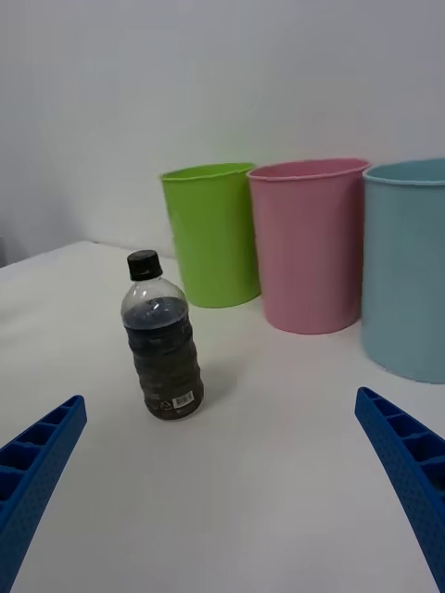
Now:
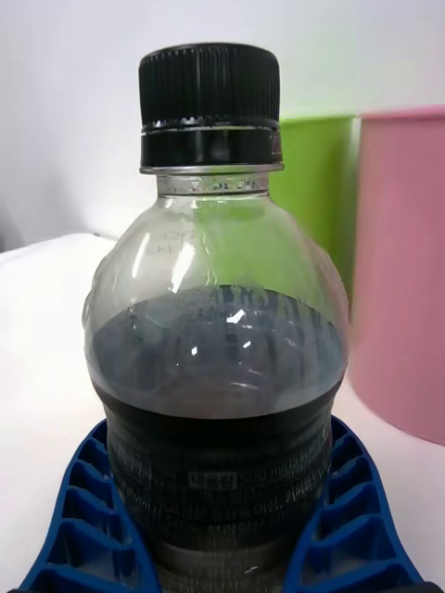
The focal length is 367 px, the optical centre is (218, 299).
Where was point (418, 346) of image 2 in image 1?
[285, 280]
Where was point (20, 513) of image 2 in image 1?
[90, 376]
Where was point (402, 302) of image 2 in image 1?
[275, 258]
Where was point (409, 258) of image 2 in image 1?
[274, 237]
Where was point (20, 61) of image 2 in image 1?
[32, 106]
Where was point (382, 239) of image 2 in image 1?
[263, 228]
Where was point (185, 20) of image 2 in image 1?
[160, 93]
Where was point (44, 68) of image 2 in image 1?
[53, 112]
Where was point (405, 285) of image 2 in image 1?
[275, 250]
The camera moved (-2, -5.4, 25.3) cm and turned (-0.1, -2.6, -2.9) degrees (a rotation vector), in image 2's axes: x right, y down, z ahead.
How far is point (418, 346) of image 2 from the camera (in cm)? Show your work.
In image 1: (285, 280)
Lens distortion: small
Without the rotation = (285, 280) rotated by (0.1, 2.6, 2.9) degrees = (303, 283)
Parallax in x = 303 − 418 = -115 px
Pixels from centre = 303 − 218 = 85 px
Depth = (focal length × move right − pixels from centre × move ahead) / parallax = (367 × (-2) − 85 × 25.3) / (-115) = (-734 − 2150.5) / (-115) = -2884.5 / (-115) = 25.1 cm
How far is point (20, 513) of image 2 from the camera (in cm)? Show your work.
In image 1: (90, 376)
Lens distortion: too large to triangulate
Depth ≈ 25.2 cm
